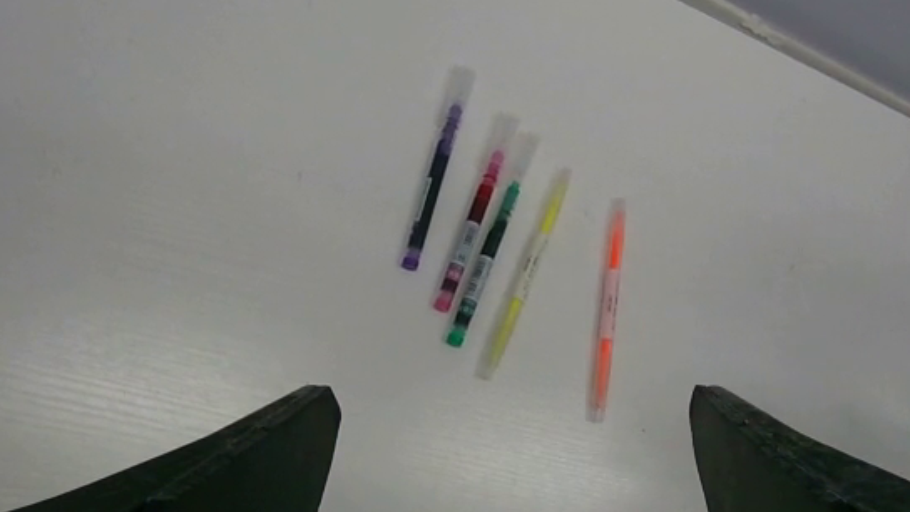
Straight-line range from the fingertips to the pale yellow pen located at (559, 188): 312 millimeters.
